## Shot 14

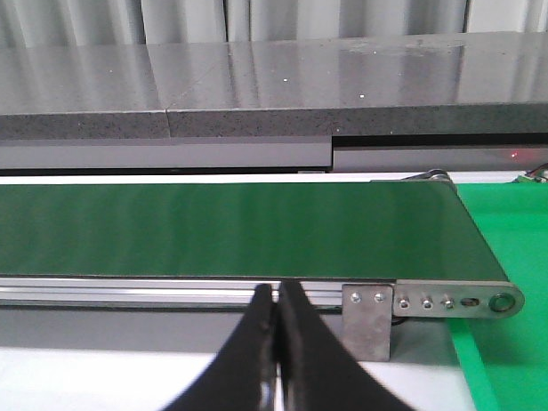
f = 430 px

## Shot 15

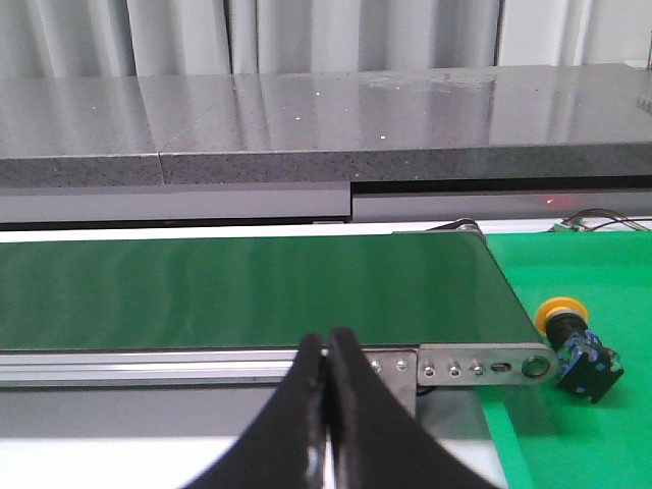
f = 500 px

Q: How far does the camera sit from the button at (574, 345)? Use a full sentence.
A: From where the picture was taken, the button at (574, 345) is about 34.3 cm away.
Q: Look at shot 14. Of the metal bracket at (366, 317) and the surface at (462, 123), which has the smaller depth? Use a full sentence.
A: For the metal bracket at (366, 317) versus the surface at (462, 123), closer to the camera is the metal bracket at (366, 317).
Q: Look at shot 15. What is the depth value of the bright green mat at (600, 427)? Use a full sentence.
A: The z-distance from the camera to the bright green mat at (600, 427) is 32.3 cm.
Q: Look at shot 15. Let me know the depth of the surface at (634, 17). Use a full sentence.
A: The camera's distance to the surface at (634, 17) comes out to 103.1 cm.
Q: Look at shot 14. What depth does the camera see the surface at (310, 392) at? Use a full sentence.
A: The distance between the lens and the surface at (310, 392) is 6.8 cm.
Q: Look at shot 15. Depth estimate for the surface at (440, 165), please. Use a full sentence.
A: The range from the camera to the surface at (440, 165) is 58.0 cm.
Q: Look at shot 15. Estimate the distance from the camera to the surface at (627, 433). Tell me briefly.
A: The depth of the surface at (627, 433) is 31.7 cm.
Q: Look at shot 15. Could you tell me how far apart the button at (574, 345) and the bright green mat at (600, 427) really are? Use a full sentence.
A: The distance separating the button at (574, 345) and the bright green mat at (600, 427) is roughly 5.2 cm.
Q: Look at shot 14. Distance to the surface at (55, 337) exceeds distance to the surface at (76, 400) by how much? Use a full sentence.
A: The extra depth of the surface at (55, 337) over the surface at (76, 400) is 5.8 cm.
